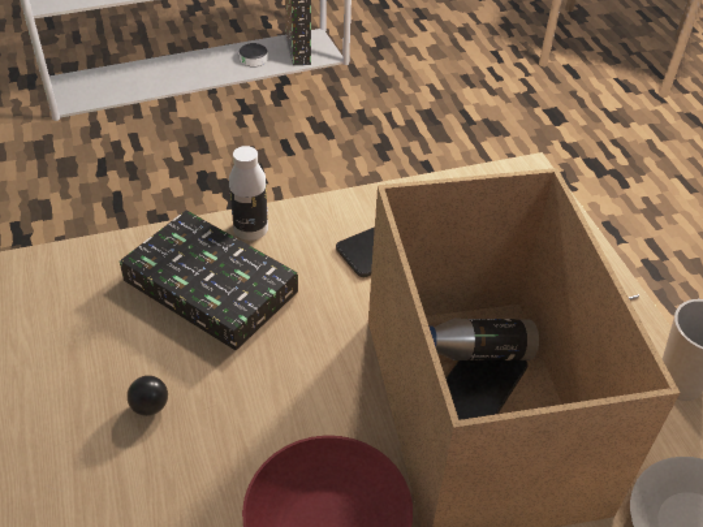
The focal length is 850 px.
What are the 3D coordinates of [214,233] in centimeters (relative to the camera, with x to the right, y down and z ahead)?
(-17.5, -3.8, 108.6)

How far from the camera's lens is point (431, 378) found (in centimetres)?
73.8

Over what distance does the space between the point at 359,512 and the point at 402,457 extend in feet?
0.266

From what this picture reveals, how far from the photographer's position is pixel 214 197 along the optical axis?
217.4 cm

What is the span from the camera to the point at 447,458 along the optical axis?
0.714 metres

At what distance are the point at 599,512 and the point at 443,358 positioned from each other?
0.818ft

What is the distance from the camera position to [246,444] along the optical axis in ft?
3.008

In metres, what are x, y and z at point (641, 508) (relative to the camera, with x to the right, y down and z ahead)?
(0.297, 0.251, 0.859)

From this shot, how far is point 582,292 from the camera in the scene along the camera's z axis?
2.855 ft

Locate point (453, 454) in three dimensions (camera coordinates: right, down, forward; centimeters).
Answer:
(8.6, 16.1, 71.2)

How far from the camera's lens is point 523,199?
0.930 m

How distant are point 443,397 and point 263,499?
252 millimetres

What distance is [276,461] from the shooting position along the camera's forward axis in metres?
0.864

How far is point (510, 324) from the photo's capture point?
963mm

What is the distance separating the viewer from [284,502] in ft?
2.828
